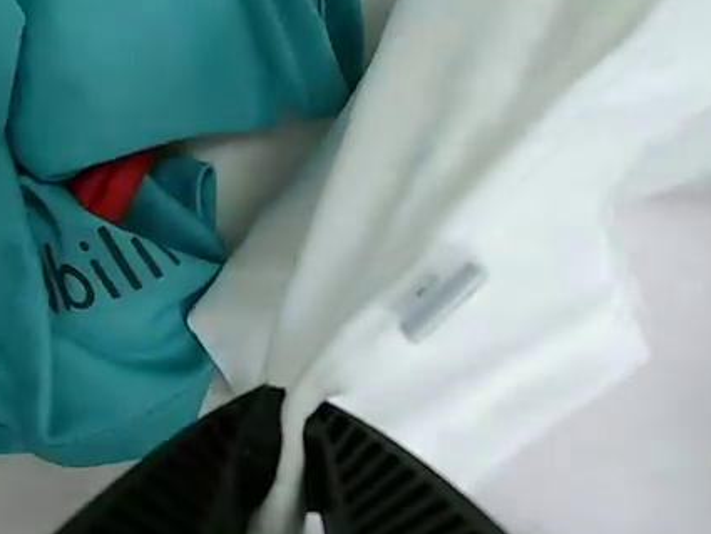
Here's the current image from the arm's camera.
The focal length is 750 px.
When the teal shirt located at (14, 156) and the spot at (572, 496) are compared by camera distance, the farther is the spot at (572, 496).
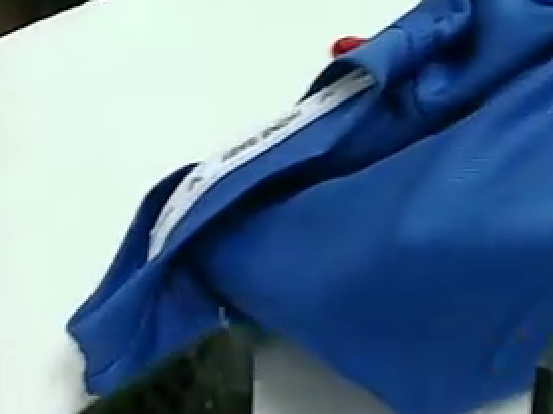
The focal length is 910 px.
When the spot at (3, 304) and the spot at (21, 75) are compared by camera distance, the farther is the spot at (21, 75).
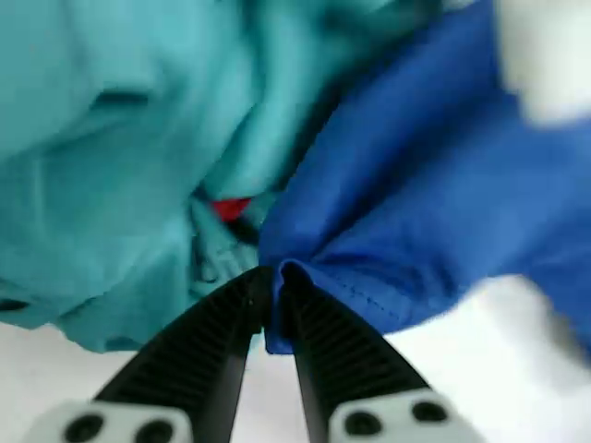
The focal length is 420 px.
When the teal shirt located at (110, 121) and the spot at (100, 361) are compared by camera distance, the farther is the spot at (100, 361).
